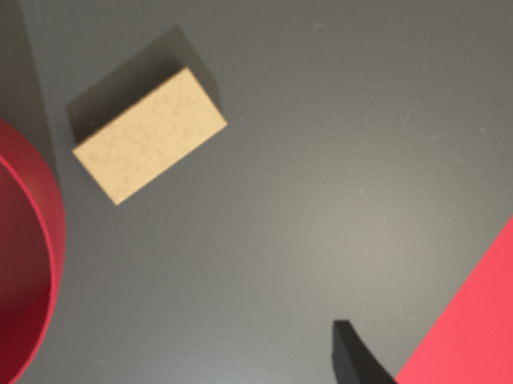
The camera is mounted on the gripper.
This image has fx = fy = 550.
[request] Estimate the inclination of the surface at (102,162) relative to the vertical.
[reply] 90°
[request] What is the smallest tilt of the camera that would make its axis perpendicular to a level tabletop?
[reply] 16°
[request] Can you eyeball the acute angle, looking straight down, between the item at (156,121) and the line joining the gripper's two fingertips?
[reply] 35°
